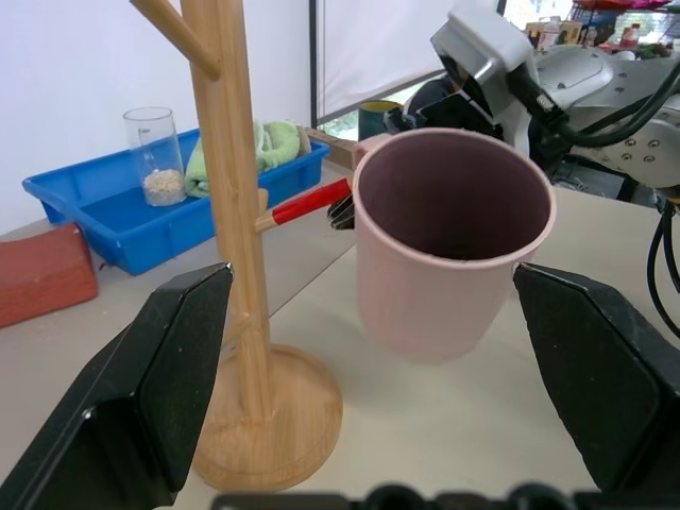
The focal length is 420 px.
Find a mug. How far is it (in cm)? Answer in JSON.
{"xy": [432, 268], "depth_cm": 15.5}
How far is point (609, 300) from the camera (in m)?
0.073
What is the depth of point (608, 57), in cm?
25.7
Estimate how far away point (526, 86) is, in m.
0.205
